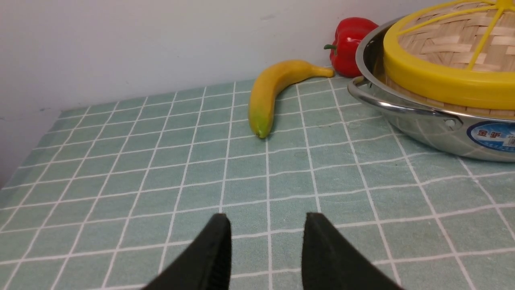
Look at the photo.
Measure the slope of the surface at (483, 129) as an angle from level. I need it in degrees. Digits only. 74
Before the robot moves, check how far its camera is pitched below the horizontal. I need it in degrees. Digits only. 36
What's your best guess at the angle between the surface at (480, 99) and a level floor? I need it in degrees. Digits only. 90
